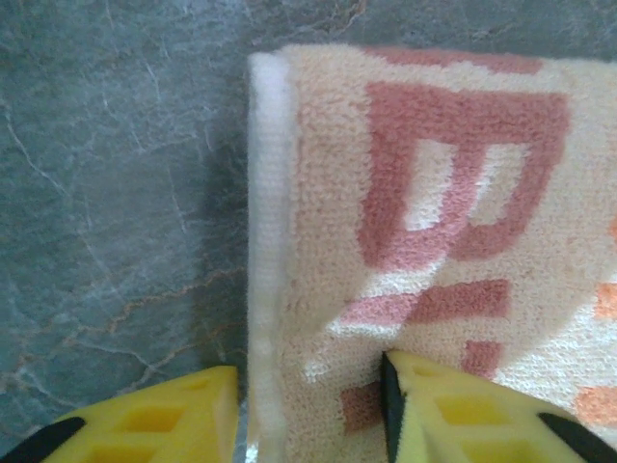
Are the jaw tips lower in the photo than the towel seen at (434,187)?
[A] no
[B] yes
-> B
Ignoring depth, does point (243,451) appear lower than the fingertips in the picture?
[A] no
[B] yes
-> B
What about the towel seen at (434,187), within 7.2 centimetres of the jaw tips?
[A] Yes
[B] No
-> A
